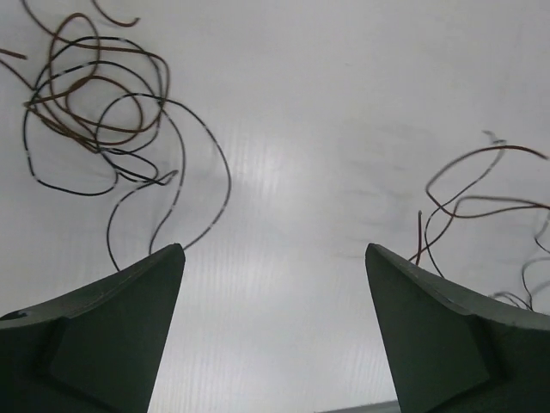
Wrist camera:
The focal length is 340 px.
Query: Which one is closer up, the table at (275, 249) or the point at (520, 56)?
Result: The table at (275, 249)
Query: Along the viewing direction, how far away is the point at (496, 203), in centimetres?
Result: 33.7 cm
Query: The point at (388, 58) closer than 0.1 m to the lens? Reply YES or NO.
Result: NO
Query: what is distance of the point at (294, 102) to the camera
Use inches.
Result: 9.5 in
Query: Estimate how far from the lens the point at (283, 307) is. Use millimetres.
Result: 274 mm
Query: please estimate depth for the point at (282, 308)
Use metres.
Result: 0.274 m
